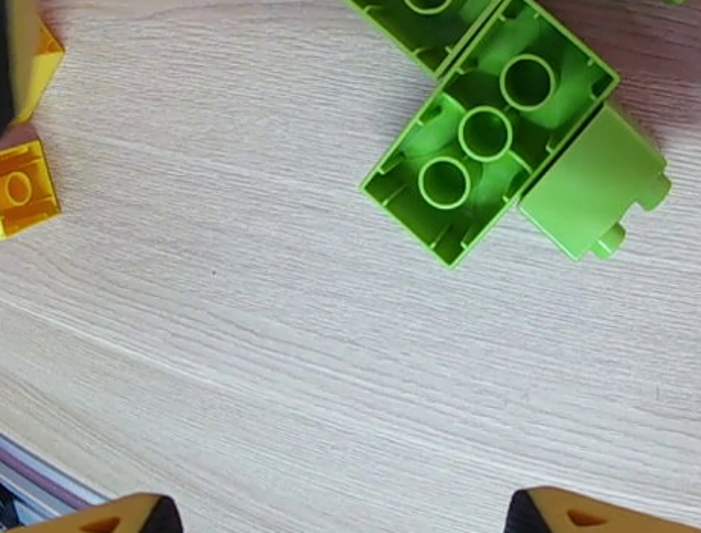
Give the depth of the spot at pixel (x=436, y=360) relative to the camera. Answer in centimetres. Reply in plain English.
Looks like 19.7 cm.

Give the depth of the spot at pixel (x=436, y=238) relative to the camera. Answer in centimetres. Reply in plain English.
Looks like 16.0 cm.

Give the depth of the spot at pixel (x=270, y=532) relative to the camera. Answer in centimetres. Reply in plain English.
Looks like 25.8 cm.

Give the depth of the spot at pixel (x=262, y=433) relative to the camera. Answer in centimetres. Reply in plain English.
Looks like 23.6 cm.

Give the depth of the spot at pixel (x=447, y=439) relative to the camera. Answer in centimetres. Reply in plain English.
Looks like 20.6 cm.

Give the depth of the spot at pixel (x=188, y=401) relative to the camera. Answer in centimetres. Reply in plain English.
Looks like 24.6 cm.

